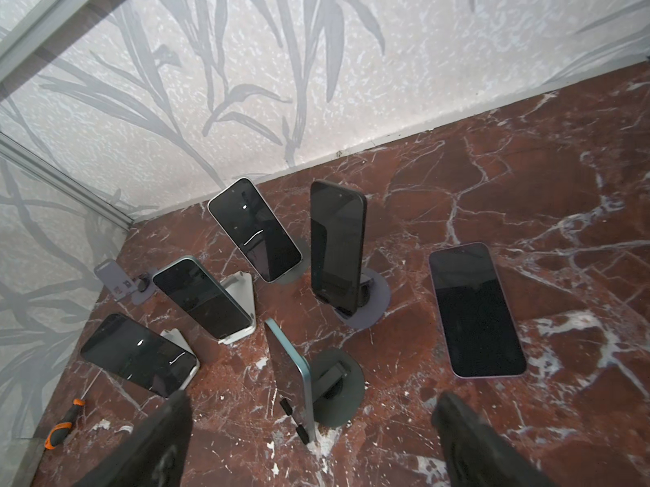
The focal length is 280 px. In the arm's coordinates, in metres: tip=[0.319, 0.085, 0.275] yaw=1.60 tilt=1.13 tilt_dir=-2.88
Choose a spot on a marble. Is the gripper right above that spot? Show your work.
Marble: pixel (571, 177)
Spot straight below the gripper: (423, 439)
Gap right in the image ≈ 0.235 m
Gap up in the image ≈ 0.257 m
Image right, in the arm's axes = (cos(yaw), sin(yaw)) = (cos(1.60), sin(1.60)) = (-0.029, 1.000)
Image up, in the arm's axes = (-sin(yaw), cos(yaw)) = (-1.000, -0.029)
Move = gap right × image right + gap up × image up = 0.235 × (-0.029, 1.000) + 0.257 × (-1.000, -0.029) = (-0.264, 0.228) m
Goal = tip + move = (0.319, 0.085) + (-0.264, 0.228) = (0.055, 0.313) m
Distance to move = √((-0.264)² + 0.228²) = 0.349 m
Lined up (within 0.02 m)? 0.349 ≥ 0.02, so no
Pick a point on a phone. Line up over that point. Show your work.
Phone: pixel (478, 325)
Spot straight below the gripper: (423, 439)
Gap right in the image ≈ 0.082 m
Gap up in the image ≈ 0.100 m
Image right, in the arm's axes = (cos(yaw), sin(yaw)) = (cos(1.60), sin(1.60)) = (-0.029, 1.000)
Image up, in the arm's axes = (-sin(yaw), cos(yaw)) = (-1.000, -0.029)
Move = gap right × image right + gap up × image up = 0.082 × (-0.029, 1.000) + 0.100 × (-1.000, -0.029) = (-0.102, 0.079) m
Goal = tip + move = (0.319, 0.085) + (-0.102, 0.079) = (0.217, 0.164) m
Distance to move = √((-0.102)² + 0.079²) = 0.129 m
Lined up before the move (within 0.02 m)? 0.129 ≥ 0.02, so no
